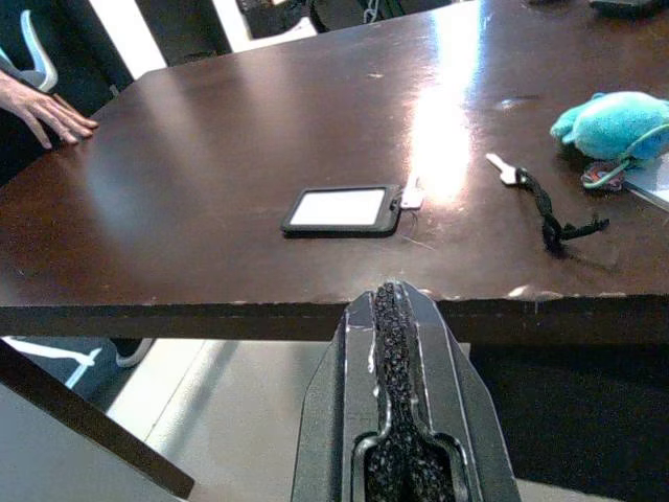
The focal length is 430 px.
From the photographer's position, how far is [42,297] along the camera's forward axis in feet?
1.348

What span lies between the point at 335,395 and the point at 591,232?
0.881 ft

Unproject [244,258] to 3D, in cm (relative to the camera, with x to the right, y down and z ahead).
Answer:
(-8.2, 0.8, 37.2)

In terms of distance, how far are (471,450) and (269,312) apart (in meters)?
0.280

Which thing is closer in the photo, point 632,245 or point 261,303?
point 632,245

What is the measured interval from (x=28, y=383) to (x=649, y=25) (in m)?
0.938

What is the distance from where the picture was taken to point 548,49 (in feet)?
1.715

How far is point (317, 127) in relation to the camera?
0.534m

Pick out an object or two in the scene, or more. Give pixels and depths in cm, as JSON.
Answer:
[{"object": "card holder", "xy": [341, 210], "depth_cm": 38.4}]

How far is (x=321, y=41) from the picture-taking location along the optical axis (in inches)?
32.96

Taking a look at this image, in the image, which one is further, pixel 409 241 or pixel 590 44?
pixel 590 44

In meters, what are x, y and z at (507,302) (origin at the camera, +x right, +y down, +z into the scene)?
(0.107, 0.034, 0.269)

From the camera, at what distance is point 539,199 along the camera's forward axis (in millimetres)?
315

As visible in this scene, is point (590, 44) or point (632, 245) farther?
point (590, 44)

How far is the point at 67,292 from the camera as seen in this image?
0.405 meters

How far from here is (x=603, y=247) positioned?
0.913 feet

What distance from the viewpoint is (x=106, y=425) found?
75.1cm

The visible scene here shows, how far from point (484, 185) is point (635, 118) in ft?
0.373
